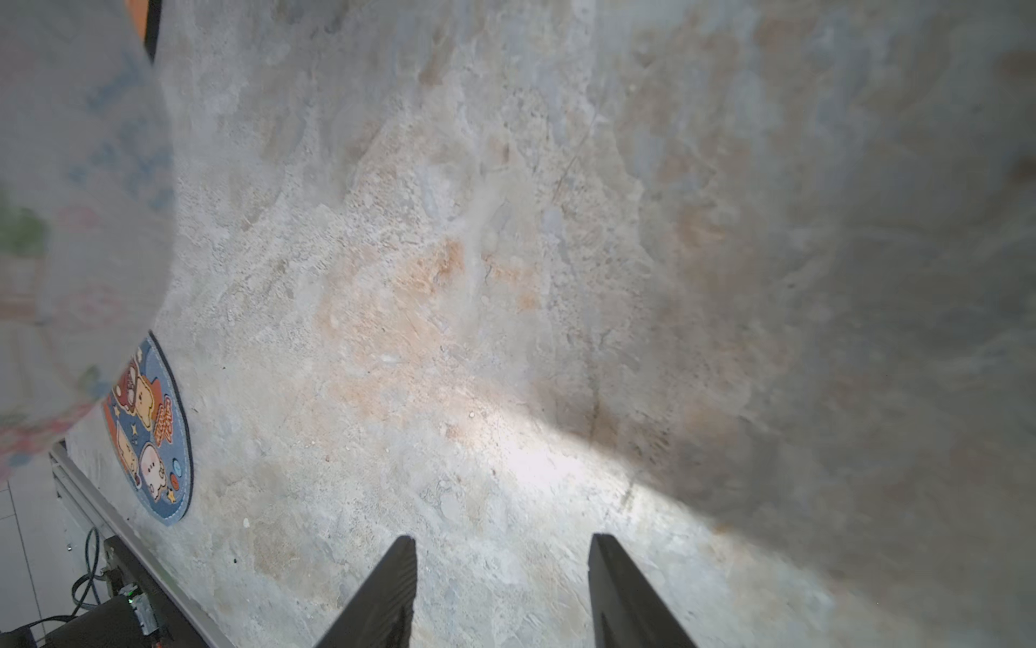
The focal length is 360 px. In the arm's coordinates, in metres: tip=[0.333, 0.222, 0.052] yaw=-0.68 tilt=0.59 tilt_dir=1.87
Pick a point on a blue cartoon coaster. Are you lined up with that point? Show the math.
Blue cartoon coaster: at (145, 419)
Where the gripper would land: (557, 482)
Gap right in the picture ≈ -0.371 m
Gap up in the picture ≈ -0.044 m (measured in the arm's xy plane; from this camera angle, the point appears above the landing spot)
Picture right, in the arm's axes = (cos(yaw), sin(yaw)) = (cos(-0.68), sin(-0.68)) = (0.778, -0.629)
Picture up, in the arm's axes = (-sin(yaw), cos(yaw)) = (0.629, 0.778)
Move = gap right × picture right + gap up × picture up = -0.371 × (0.778, -0.629) + (-0.044) × (0.629, 0.778) = (-0.316, 0.199) m
Target = tip + move = (0.333, 0.222) + (-0.316, 0.199) = (0.017, 0.421) m
Length of the move = √((-0.316)² + 0.199²) = 0.373 m
Lined up (within 0.02 m)? 0.373 ≥ 0.02, so no
